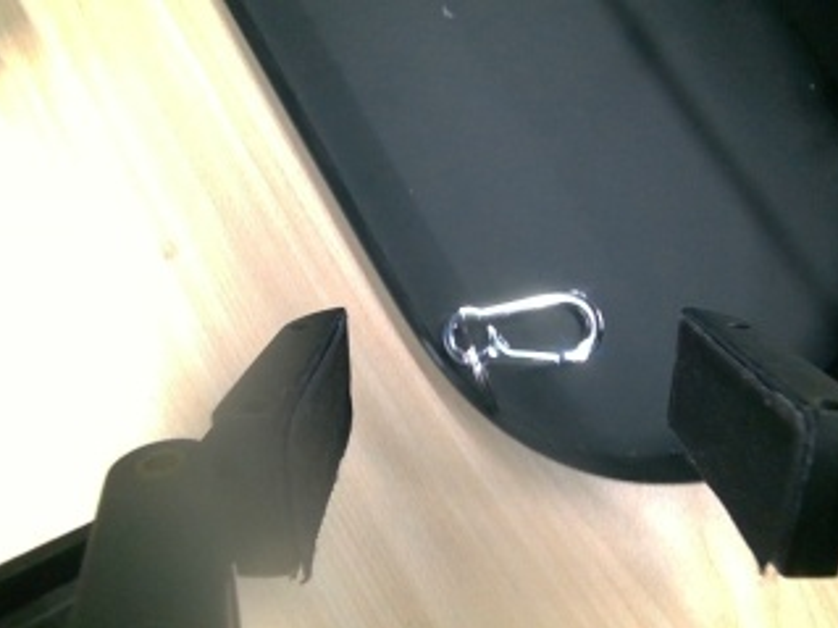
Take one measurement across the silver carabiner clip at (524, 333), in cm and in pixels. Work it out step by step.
Physical size ≈ 4.9 cm
Opposite edges: (448, 349), (602, 318)
Size in the image = √((602 − 448)² + (349 − 318)²) = 157 px
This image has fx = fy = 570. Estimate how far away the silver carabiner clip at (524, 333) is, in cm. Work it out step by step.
Distance from the camera = focal length × physical size / size in the image = 570 × 4.9 / 157 = 17.8 cm
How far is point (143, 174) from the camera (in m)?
0.18
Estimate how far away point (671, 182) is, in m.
0.18
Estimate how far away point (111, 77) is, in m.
0.19
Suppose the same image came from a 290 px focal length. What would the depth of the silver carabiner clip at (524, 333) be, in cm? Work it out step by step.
Distance from the camera = focal length × physical size / size in the image = 290 × 4.9 / 157 = 9.1 cm
